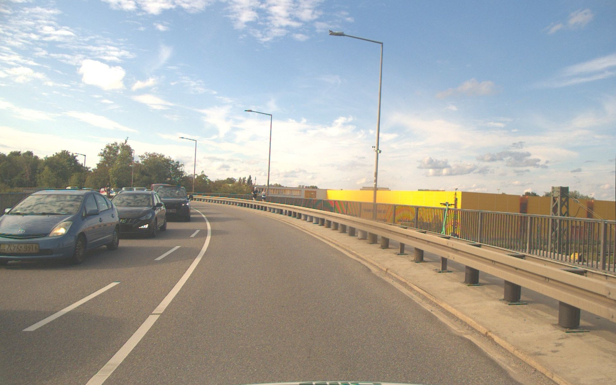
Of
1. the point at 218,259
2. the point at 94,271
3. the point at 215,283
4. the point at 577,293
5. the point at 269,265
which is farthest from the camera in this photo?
the point at 218,259

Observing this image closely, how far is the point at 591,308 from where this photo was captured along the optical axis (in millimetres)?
4702

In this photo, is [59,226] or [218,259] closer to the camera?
[59,226]

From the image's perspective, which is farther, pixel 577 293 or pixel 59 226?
pixel 59 226

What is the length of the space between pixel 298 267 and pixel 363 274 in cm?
157

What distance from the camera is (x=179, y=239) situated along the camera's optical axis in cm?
1652

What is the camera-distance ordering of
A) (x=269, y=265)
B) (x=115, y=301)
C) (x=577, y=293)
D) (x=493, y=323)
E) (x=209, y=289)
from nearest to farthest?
(x=577, y=293)
(x=493, y=323)
(x=115, y=301)
(x=209, y=289)
(x=269, y=265)

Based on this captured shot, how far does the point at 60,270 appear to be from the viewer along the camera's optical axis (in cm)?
989

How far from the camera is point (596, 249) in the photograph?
368 inches

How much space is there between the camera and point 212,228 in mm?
20791

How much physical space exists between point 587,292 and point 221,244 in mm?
11211

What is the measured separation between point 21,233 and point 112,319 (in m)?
5.01

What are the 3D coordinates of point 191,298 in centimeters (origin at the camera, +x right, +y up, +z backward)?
(-171, -147, -730)

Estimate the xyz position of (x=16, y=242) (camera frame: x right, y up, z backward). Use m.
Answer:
(-5.66, -0.97, -9.90)

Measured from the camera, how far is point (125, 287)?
26.5 feet

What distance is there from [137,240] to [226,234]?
128 inches

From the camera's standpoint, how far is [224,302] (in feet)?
23.3

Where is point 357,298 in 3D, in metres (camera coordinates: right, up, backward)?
(0.64, -1.48, -7.37)

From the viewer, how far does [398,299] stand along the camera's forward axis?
734cm

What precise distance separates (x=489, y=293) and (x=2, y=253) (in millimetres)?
8719

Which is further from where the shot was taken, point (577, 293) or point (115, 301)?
point (115, 301)

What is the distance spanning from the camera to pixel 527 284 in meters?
5.88

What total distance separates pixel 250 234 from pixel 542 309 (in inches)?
519
